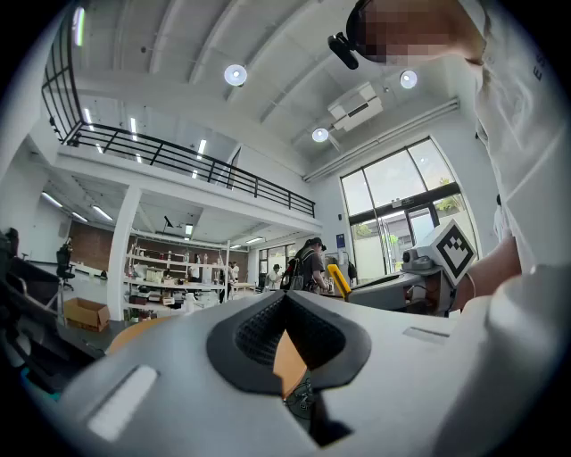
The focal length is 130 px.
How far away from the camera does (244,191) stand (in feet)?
11.71

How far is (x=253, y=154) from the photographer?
413.9 cm

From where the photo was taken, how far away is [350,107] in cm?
284.8

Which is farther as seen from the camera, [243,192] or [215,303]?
[243,192]

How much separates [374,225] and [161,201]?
6.17m

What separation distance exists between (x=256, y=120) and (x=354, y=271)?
611.7 cm

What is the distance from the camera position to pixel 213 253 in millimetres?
6097

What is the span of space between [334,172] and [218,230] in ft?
16.95

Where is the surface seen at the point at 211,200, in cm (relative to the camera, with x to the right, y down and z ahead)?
(-156.4, -56.5, 261.9)

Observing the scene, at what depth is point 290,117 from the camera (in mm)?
3901

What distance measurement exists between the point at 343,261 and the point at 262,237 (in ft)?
10.44

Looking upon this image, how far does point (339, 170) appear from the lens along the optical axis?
16.250 feet

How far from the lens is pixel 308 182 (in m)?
5.83

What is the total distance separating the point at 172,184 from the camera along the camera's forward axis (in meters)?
2.10

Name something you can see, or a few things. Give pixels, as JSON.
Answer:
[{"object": "knife", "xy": [339, 279]}]

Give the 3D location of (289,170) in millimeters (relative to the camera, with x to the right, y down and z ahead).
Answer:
(147, -2245, 5148)

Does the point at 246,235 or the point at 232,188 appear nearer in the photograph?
the point at 232,188

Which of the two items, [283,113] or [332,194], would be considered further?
[332,194]
